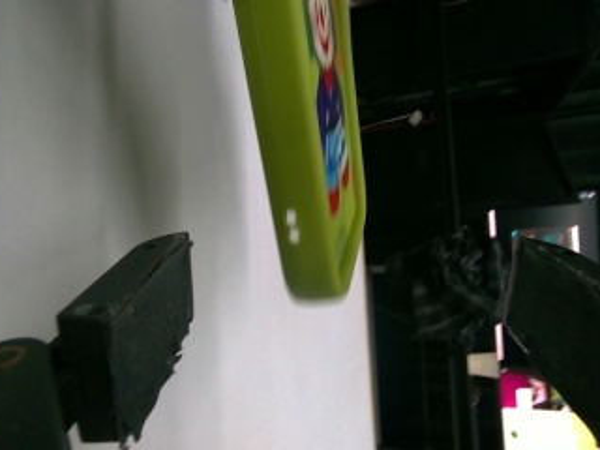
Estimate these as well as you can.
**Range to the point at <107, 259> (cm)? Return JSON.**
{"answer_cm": 13.5}

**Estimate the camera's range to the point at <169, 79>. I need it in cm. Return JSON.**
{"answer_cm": 17.0}

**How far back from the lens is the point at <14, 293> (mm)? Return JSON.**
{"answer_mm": 107}

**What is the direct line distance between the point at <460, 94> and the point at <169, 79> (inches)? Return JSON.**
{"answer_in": 59.3}

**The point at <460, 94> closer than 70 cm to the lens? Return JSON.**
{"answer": false}

